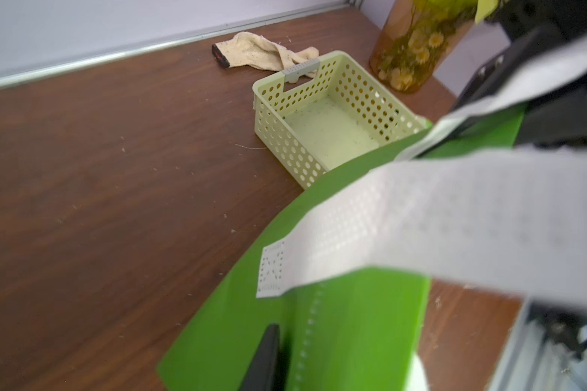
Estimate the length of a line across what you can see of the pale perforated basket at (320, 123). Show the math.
True size ≈ 22.5 cm
Opposite edges: (264, 143), (381, 84)
Apparent size = √((381 − 264)² + (143 − 84)²) = 131 px
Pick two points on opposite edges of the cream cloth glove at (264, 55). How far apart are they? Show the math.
True size ≈ 6.0 cm
Opposite edges: (264, 69), (266, 38)
Apparent size = √((266 − 264)² + (69 − 38)²) = 31 px
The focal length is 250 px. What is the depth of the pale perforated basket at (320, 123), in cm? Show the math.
Depth = focal length × true size / apparent size = 250 × 22.5 / 131 = 42.9 cm
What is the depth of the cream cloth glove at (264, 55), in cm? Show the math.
Depth = focal length × true size / apparent size = 250 × 6.0 / 31 = 48.4 cm
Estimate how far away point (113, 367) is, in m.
0.246
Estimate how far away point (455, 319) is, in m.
0.360
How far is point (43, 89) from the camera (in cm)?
37.1
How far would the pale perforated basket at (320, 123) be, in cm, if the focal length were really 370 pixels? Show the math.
Depth = focal length × true size / apparent size = 370 × 22.5 / 131 = 63.5 cm
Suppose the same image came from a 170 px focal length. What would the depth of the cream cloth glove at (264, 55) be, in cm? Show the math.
Depth = focal length × true size / apparent size = 170 × 6.0 / 31 = 32.9 cm
